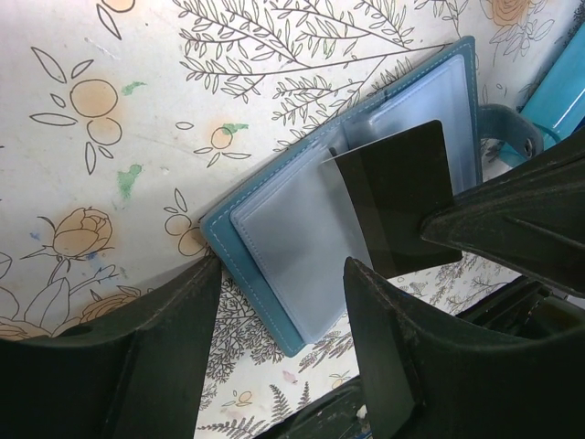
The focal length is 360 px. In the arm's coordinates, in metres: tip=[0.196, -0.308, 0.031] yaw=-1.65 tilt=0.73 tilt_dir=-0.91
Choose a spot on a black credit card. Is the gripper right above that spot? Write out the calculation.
Black credit card: at (395, 197)
Where the gripper would land: (272, 259)
Gap right in the picture ≈ 0.059 m
Gap up in the picture ≈ 0.021 m
Picture right, in the arm's axes = (cos(yaw), sin(yaw)) = (cos(-1.65), sin(-1.65)) = (-0.079, -0.997)
Picture up, in the arm's axes = (-sin(yaw), cos(yaw)) = (0.997, -0.079)
Move = gap right × picture right + gap up × picture up = 0.059 × (-0.079, -0.997) + 0.021 × (0.997, -0.079) = (0.016, -0.060) m
Goal = tip + move = (0.196, -0.308) + (0.016, -0.060) = (0.212, -0.368) m
Distance to move = √(0.016² + (-0.060)²) = 0.062 m
Lined up (within 0.02 m)? 0.062 ≥ 0.02, so no
